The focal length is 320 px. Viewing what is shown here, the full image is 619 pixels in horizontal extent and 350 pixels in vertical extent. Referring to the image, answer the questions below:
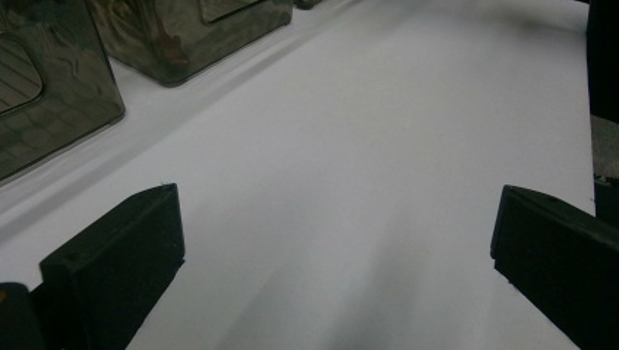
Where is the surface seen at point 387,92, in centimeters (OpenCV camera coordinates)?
(5.9, -6.2, 24.2)

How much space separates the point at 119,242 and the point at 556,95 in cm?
33.1

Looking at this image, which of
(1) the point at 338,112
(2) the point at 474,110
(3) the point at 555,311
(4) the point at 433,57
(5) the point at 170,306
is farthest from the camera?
(4) the point at 433,57

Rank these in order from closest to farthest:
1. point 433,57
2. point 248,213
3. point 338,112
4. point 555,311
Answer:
1. point 555,311
2. point 248,213
3. point 338,112
4. point 433,57

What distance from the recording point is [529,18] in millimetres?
380

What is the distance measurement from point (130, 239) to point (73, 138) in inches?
5.57

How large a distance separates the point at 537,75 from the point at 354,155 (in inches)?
8.67

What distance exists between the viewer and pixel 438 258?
15.2 cm

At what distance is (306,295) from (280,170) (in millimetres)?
71

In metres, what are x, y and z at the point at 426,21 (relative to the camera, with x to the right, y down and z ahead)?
(0.126, -0.166, 0.340)

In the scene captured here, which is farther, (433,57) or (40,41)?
(433,57)

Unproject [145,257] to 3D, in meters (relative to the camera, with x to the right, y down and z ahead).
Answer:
(-0.036, 0.018, 0.070)

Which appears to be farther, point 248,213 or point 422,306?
point 248,213

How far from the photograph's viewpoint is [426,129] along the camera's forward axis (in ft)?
0.712

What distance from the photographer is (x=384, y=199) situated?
17.2cm

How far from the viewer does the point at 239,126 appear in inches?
7.80

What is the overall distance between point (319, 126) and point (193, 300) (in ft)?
0.414

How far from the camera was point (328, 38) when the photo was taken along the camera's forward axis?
0.948 feet

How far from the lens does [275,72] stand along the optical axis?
242 millimetres

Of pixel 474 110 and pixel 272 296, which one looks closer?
pixel 272 296

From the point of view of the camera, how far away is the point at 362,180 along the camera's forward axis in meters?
0.179

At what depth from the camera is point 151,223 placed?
7.2cm

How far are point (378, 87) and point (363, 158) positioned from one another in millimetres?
82
